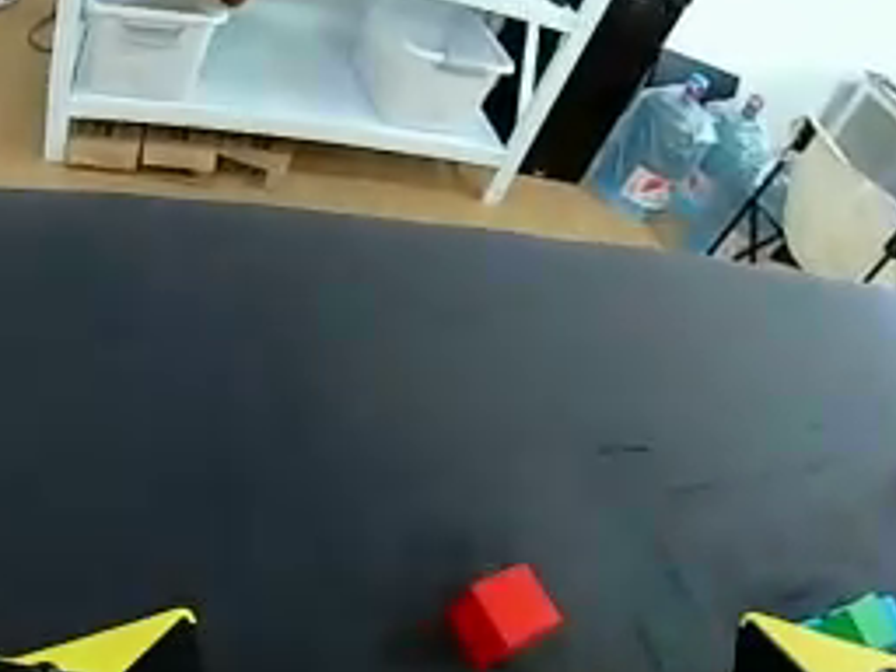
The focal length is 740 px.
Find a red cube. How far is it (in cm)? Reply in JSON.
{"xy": [505, 610], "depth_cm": 28.0}
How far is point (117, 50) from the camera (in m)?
1.261
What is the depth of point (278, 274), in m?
0.394
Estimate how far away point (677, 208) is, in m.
2.162
